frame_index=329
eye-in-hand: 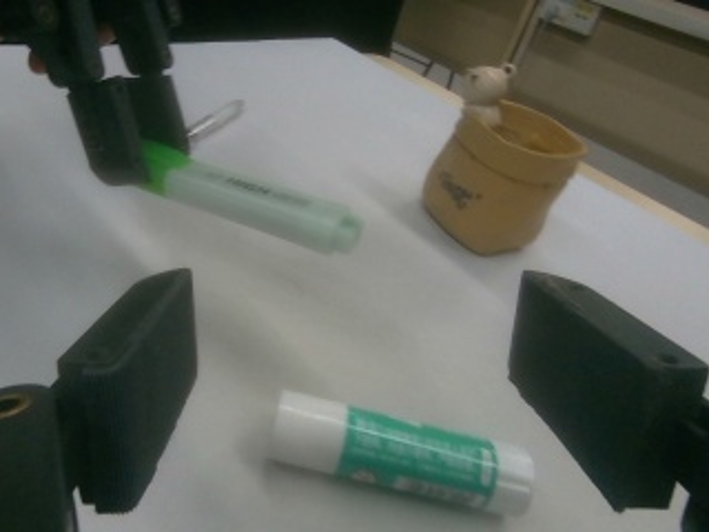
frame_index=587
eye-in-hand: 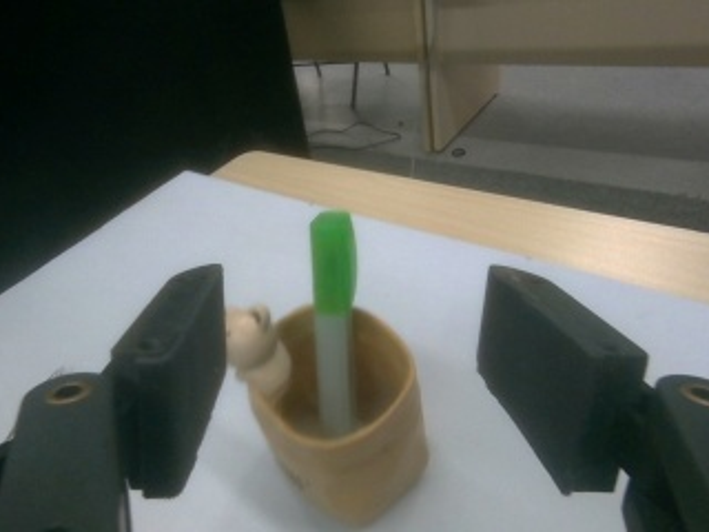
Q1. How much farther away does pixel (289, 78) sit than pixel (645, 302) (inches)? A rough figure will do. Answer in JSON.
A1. {"answer_in": 37}

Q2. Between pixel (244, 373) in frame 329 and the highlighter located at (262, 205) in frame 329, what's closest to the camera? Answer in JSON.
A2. {"answer": "highlighter located at (262, 205) in frame 329"}

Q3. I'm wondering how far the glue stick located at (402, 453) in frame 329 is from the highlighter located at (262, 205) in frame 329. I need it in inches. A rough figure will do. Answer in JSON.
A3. {"answer_in": 4}

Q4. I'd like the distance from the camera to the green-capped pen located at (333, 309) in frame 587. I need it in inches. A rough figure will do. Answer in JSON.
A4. {"answer_in": 8}

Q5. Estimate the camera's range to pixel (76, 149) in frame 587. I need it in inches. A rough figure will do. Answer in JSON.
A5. {"answer_in": 32}

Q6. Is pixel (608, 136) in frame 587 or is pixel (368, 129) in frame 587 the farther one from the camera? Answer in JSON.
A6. {"answer": "pixel (368, 129) in frame 587"}

